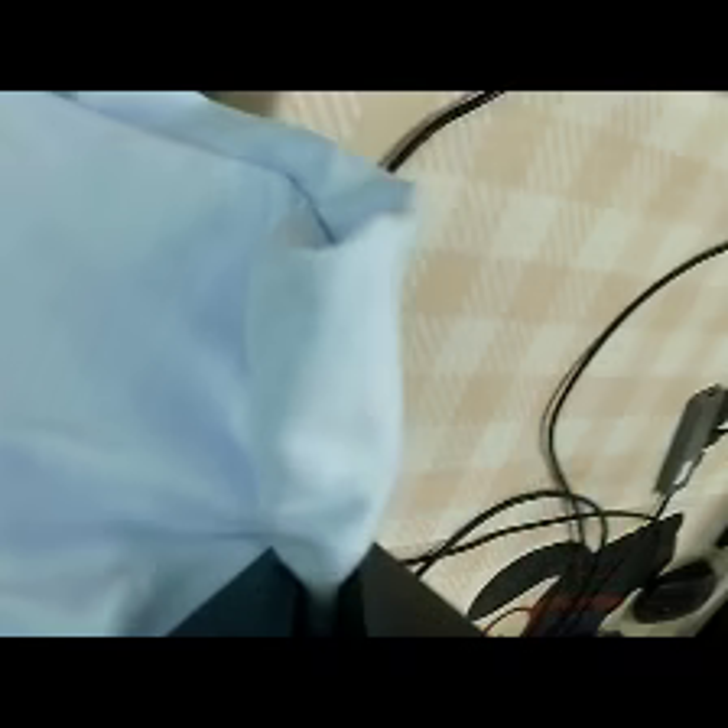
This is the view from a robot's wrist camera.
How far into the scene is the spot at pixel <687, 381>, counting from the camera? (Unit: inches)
25.7 in
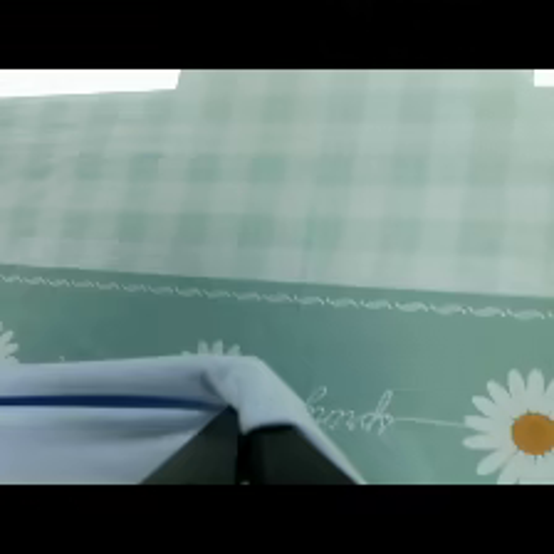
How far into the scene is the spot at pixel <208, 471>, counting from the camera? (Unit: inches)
5.4 in
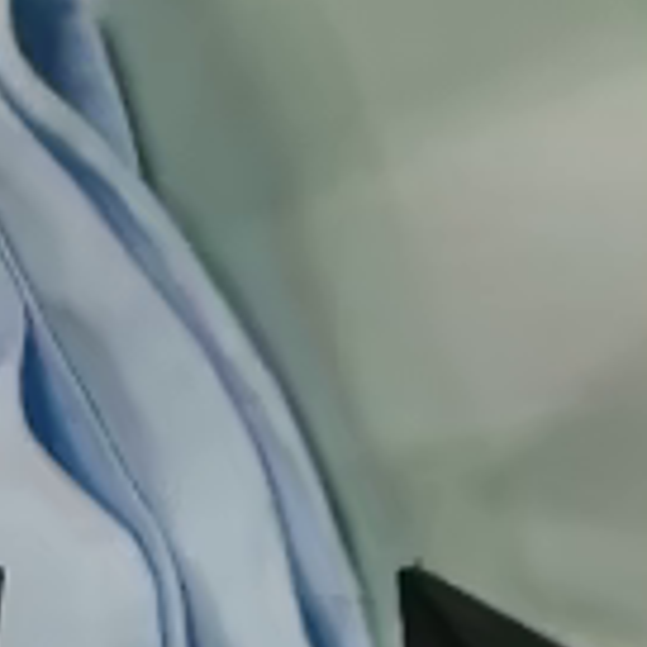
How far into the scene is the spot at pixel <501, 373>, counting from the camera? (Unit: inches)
6.5 in
